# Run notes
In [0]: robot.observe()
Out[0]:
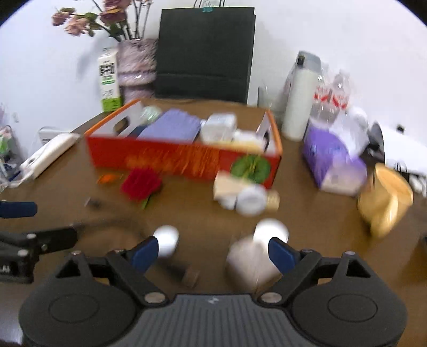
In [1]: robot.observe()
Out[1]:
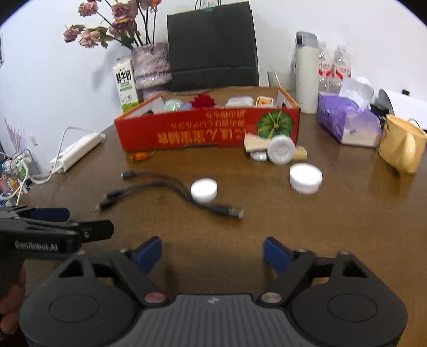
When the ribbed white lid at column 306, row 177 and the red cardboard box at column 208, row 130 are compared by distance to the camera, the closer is the ribbed white lid.
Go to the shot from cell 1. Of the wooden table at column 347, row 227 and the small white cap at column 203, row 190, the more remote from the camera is the small white cap.
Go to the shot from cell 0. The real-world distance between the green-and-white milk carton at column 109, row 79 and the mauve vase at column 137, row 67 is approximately 5.4 in.
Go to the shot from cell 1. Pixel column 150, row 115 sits 12.1 in from the camera.
